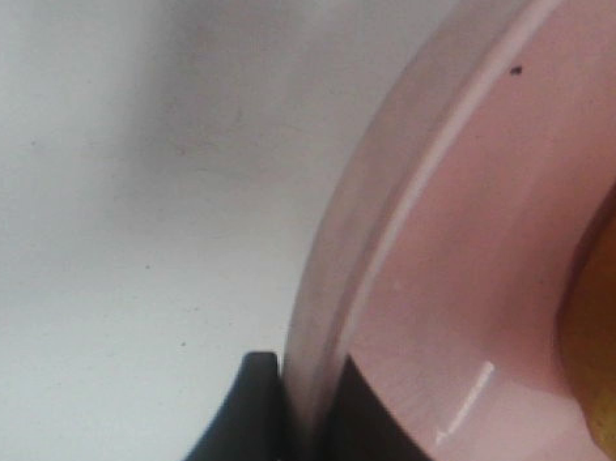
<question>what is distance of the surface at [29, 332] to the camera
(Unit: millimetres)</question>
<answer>173mm or so.</answer>
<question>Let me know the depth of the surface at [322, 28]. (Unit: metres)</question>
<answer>Close to 0.181m.</answer>
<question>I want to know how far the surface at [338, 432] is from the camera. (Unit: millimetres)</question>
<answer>Looks like 87mm.</answer>
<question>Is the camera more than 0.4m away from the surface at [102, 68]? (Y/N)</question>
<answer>N</answer>
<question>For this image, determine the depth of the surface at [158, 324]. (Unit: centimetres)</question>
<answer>Somewhere near 19.0cm.</answer>
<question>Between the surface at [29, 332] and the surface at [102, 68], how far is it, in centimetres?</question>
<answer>About 7.3cm apart.</answer>
